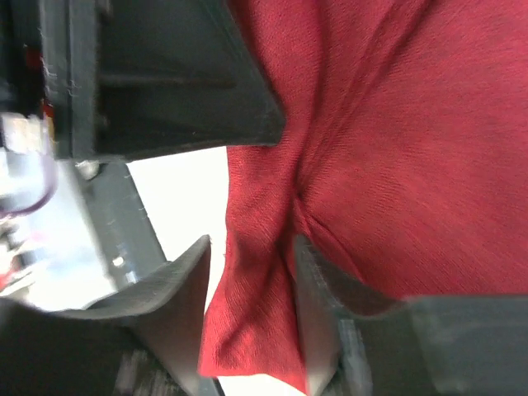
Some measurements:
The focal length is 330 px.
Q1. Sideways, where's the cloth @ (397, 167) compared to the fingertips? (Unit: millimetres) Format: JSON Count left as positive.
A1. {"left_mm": -56}

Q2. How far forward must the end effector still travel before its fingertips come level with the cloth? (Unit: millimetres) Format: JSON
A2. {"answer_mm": 7}

